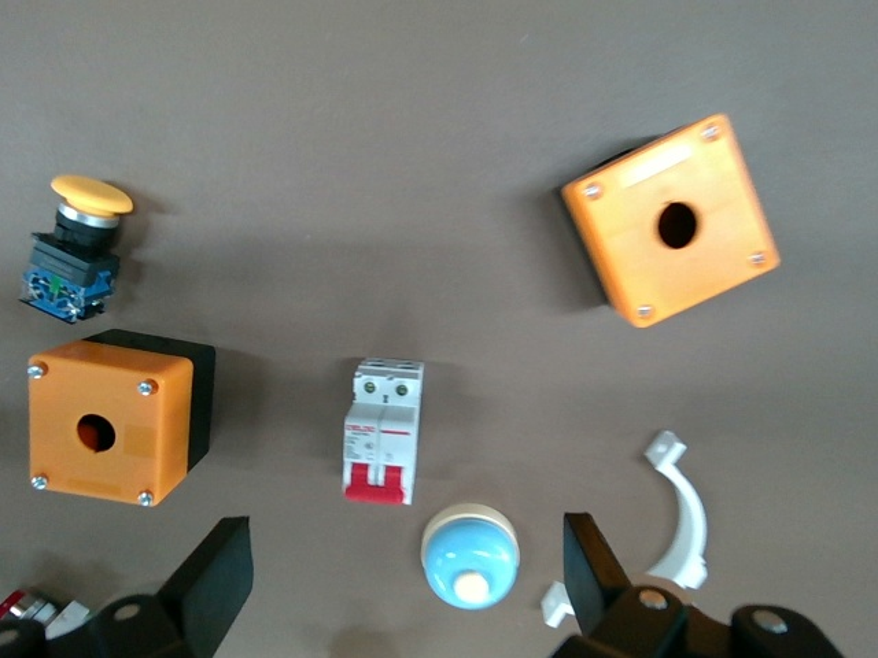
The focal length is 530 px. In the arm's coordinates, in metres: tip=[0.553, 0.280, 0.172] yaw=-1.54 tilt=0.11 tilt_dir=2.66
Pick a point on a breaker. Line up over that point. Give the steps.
Breaker: at (382, 421)
Spot straight below the gripper: (437, 368)
Gap right in the image ≈ -0.025 m
Gap up in the image ≈ -0.011 m
Image right, in the arm's axes = (cos(yaw), sin(yaw)) = (cos(-1.54), sin(-1.54)) = (0.031, -1.000)
Image up, in the arm's axes = (-sin(yaw), cos(yaw)) = (1.000, 0.031)
Move = gap right · image right + gap up · image up = -0.025 · (0.031, -1.000) + (-0.011) · (1.000, 0.031) = (-0.012, 0.025) m
Target = tip + move = (0.553, 0.280) + (-0.012, 0.025) = (0.541, 0.305) m
Distance to move = √((-0.012)² + 0.025²) = 0.028 m
Already lined up (within 0.02 m)? 0.028 ≥ 0.02, so no
